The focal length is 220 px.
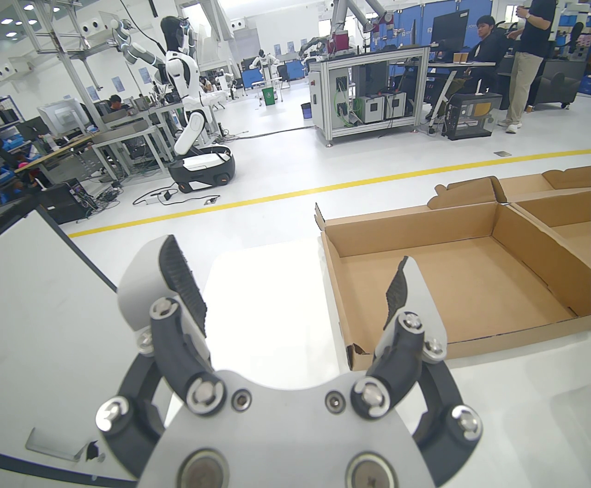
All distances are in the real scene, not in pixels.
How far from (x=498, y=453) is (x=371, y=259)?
0.29 metres

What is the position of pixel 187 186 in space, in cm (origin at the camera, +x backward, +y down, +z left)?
(-252.5, -70.2, 116.8)

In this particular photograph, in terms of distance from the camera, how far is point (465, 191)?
46.2cm

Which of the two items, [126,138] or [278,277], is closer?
[278,277]

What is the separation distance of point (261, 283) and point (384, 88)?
12.242 feet

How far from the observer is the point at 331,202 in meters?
1.92

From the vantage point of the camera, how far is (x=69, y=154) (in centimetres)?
287.3

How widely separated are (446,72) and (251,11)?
17.465 ft

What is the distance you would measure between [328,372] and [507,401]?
19.8 cm

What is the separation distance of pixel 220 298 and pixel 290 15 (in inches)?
292.22

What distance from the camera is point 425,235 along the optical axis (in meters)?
0.40

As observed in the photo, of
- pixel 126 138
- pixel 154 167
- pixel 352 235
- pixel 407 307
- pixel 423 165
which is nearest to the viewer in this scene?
pixel 407 307

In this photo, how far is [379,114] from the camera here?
272.0 centimetres

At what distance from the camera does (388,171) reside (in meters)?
2.16

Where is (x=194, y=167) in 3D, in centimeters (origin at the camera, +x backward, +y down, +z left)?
(-237.5, -87.2, 102.5)

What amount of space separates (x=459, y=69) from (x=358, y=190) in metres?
2.11

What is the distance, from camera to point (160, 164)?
10.057 feet

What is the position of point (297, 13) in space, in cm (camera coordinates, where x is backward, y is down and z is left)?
(-501.7, -569.9, -22.0)

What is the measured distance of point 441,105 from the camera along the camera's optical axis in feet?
8.48

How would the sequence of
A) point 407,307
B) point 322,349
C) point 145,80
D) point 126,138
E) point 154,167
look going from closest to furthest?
point 407,307
point 322,349
point 126,138
point 154,167
point 145,80

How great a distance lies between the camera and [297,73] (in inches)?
281.26

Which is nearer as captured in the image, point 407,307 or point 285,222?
point 407,307
